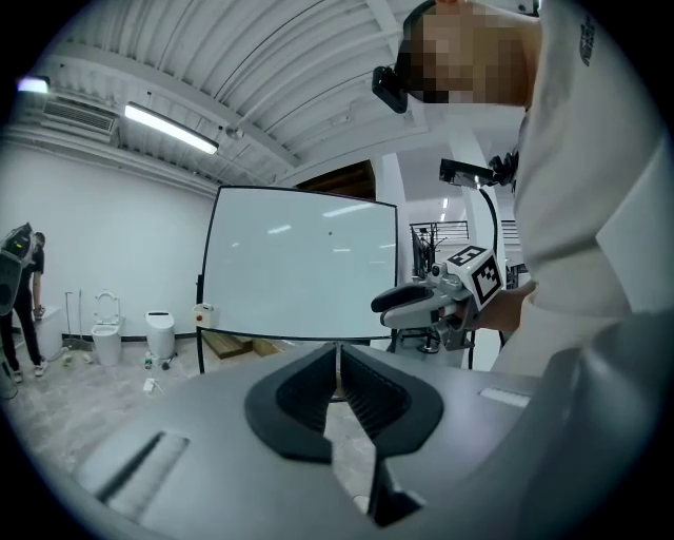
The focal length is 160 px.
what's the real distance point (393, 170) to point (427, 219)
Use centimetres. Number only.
377.5

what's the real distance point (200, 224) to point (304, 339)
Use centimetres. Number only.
296.2

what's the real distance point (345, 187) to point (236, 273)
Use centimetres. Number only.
220.3

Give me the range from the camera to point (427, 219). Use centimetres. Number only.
507.9

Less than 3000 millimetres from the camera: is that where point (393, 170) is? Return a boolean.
True

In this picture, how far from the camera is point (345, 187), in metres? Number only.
2.408

